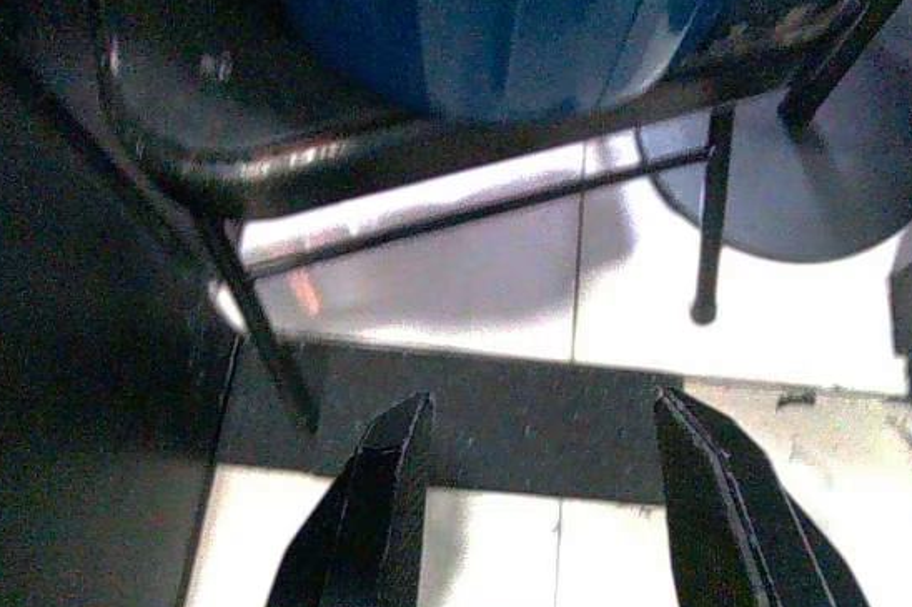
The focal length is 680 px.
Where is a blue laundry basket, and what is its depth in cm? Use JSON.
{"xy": [468, 25], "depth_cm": 26.3}
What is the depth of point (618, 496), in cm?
63.7
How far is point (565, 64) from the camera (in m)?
0.284
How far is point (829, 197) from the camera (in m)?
0.704
